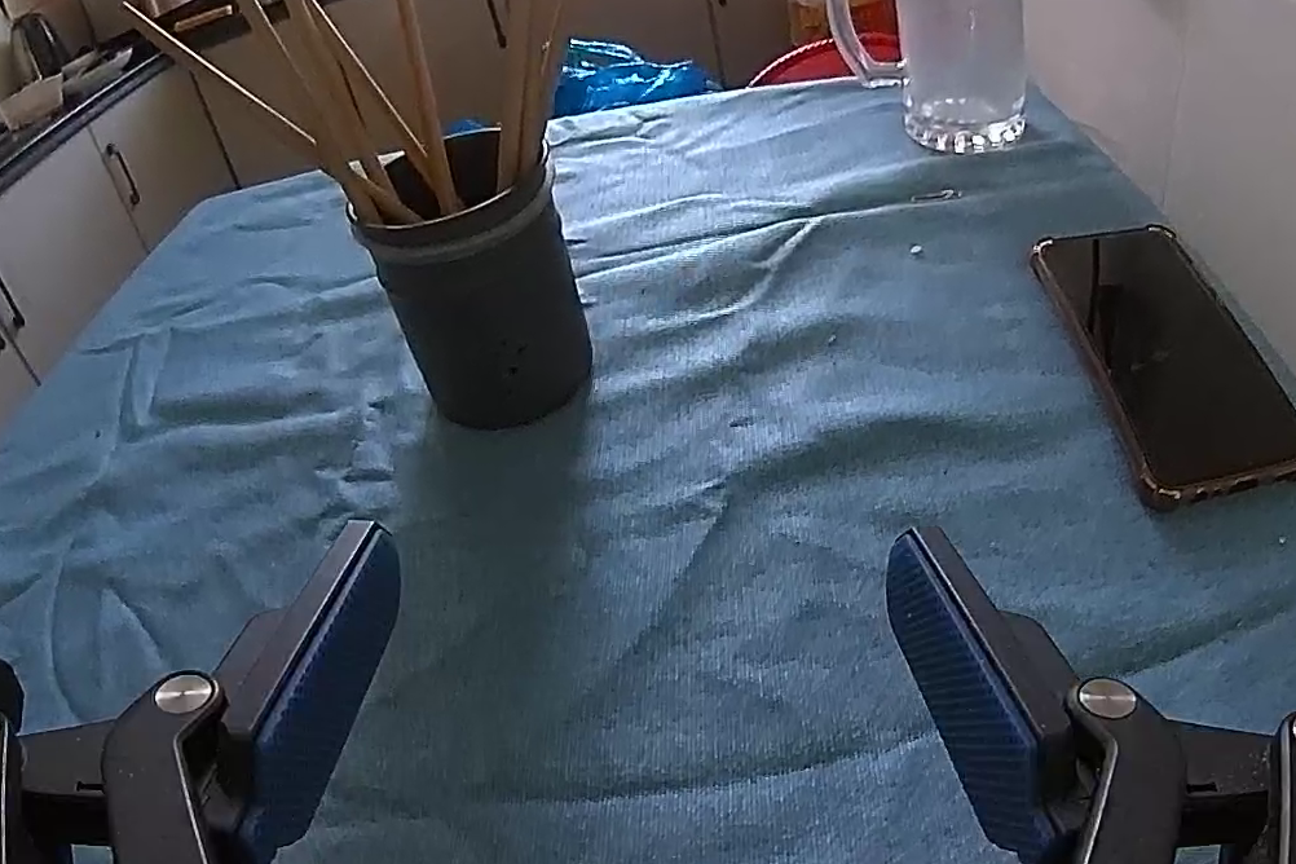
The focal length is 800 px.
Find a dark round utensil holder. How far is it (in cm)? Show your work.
Pixel: (479, 283)
Edge pixels: (399, 322), (566, 245)
Apparent size = √((566 − 399)² + (322 − 245)²) = 184 px
Actual size ≈ 7.2 cm
Depth = focal length × actual size ÷ apparent size = 800 × 7.2 ÷ 184 = 31.3 cm
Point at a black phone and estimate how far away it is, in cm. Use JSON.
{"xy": [1206, 418], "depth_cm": 23.7}
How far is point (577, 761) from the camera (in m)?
0.20
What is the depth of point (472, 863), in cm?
17.8
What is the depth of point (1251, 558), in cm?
19.5
